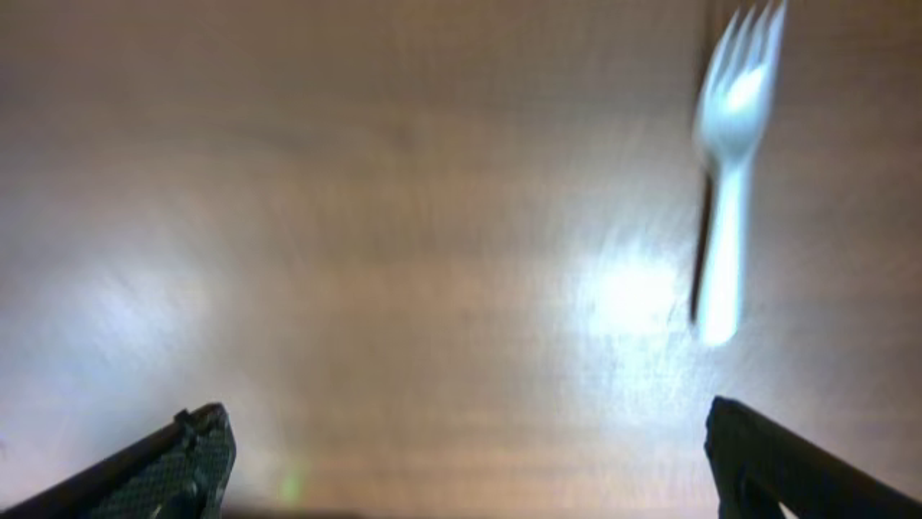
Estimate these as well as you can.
Determine if the fork near [735, 100] is positioned left of the end effector. Yes or no?
No

Tell me the along-axis distance from the gripper's tips to the fork near [735, 100].
Something like 5 inches.

